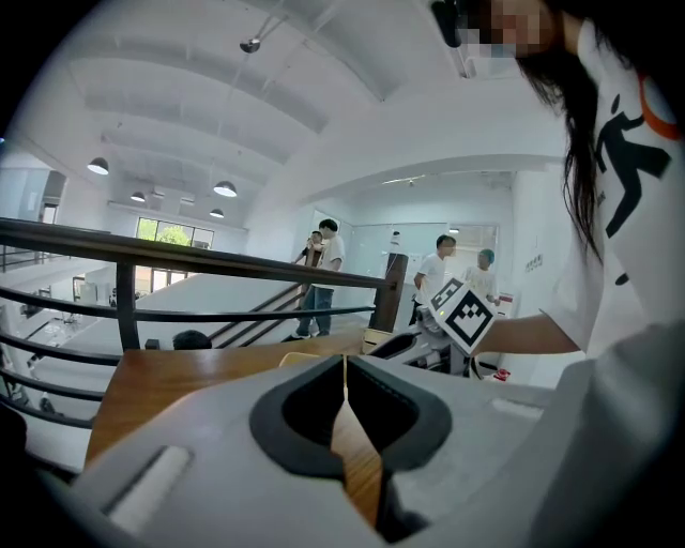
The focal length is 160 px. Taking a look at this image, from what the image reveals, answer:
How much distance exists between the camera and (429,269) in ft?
5.976

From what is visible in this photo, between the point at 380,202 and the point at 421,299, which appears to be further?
the point at 380,202

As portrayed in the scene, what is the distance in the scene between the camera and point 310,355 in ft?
1.393

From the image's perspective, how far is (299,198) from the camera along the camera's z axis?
268.6cm

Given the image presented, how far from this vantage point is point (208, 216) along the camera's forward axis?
14.015 ft

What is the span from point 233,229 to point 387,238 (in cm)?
519.4

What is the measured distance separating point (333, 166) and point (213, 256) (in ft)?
7.570

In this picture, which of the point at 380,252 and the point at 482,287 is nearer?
the point at 482,287

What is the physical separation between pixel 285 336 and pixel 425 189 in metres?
3.788

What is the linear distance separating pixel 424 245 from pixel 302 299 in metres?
2.456

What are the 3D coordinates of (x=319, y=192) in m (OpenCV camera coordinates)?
(-0.383, -1.278, 2.308)

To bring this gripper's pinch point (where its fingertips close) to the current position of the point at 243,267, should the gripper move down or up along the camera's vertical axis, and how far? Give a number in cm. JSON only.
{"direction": "up", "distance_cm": 8.2}

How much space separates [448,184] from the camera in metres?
2.642

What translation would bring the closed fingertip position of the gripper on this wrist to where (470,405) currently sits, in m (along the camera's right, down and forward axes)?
(0.044, 0.000, -0.065)

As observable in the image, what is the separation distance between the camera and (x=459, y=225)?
8.456ft

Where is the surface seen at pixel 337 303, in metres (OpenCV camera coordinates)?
(-0.169, 0.708, 3.988)

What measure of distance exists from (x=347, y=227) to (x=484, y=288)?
324.0cm

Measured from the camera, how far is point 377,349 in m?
0.255

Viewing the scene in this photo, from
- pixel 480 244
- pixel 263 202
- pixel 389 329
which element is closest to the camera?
pixel 389 329

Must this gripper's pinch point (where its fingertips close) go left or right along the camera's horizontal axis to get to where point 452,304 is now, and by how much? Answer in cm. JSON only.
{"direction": "right", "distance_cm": 12.0}

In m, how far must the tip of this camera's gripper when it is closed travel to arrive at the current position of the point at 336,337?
0.636

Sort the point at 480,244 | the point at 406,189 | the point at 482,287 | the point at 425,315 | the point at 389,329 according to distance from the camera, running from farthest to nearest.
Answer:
the point at 406,189 > the point at 480,244 > the point at 482,287 > the point at 389,329 > the point at 425,315

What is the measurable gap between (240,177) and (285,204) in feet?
7.140

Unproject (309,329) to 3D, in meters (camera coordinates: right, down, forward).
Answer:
(-0.464, 0.727, 2.085)

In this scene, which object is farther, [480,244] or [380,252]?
[380,252]

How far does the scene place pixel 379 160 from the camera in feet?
5.247

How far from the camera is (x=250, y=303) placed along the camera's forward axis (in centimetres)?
188.3
